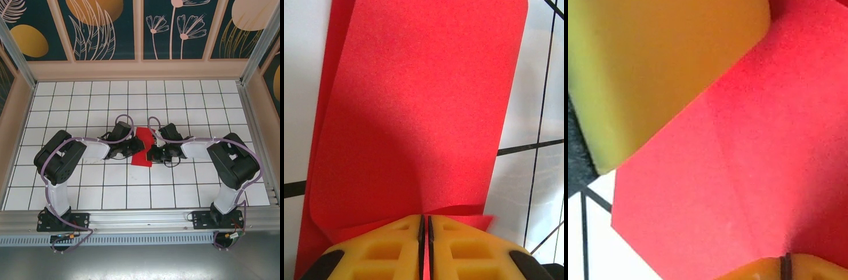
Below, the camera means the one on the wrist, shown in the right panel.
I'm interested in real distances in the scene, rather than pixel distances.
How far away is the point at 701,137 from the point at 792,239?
0.033m

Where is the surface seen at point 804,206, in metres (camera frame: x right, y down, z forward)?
(0.020, 0.013, 0.091)

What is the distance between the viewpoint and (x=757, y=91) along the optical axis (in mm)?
93

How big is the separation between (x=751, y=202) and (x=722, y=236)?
1.5 centimetres

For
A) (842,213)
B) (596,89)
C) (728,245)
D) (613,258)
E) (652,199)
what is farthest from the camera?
(613,258)

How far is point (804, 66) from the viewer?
0.083m

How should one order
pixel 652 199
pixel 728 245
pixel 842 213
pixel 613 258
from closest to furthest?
pixel 842 213, pixel 728 245, pixel 652 199, pixel 613 258

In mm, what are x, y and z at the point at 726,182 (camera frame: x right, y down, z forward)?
(5, 10, 107)

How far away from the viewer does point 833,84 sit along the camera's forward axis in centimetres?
7.9

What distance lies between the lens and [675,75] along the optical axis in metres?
0.064

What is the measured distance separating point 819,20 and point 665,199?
6.9 cm

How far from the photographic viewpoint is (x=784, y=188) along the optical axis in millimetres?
94

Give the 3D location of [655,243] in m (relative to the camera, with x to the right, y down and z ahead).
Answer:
(-0.015, 0.029, 0.135)

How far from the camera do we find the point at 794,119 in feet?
0.287

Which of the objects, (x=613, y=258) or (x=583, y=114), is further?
(x=613, y=258)

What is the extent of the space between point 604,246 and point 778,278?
9.5 centimetres

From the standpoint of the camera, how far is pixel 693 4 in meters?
0.065

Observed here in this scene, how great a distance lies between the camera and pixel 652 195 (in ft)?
0.431

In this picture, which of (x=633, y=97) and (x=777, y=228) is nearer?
(x=633, y=97)

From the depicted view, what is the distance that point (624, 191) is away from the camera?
14.2cm

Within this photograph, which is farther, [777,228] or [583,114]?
[777,228]

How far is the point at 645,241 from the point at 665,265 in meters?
0.010

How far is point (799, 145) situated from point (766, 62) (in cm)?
1.8
